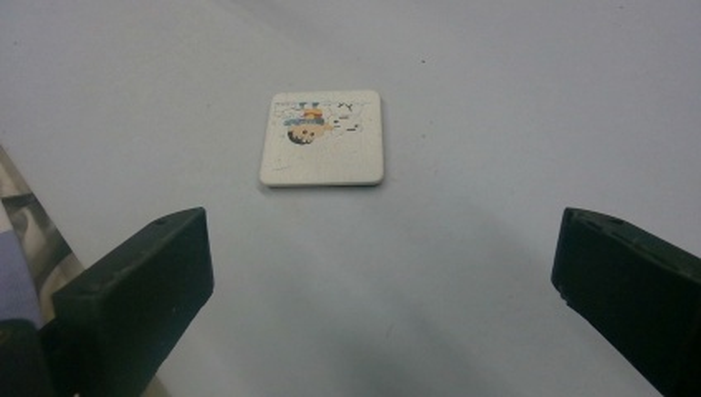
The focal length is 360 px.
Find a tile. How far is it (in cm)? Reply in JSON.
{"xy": [323, 138], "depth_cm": 17.6}
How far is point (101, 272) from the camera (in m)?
0.06
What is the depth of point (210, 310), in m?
0.14
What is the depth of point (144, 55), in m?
0.22
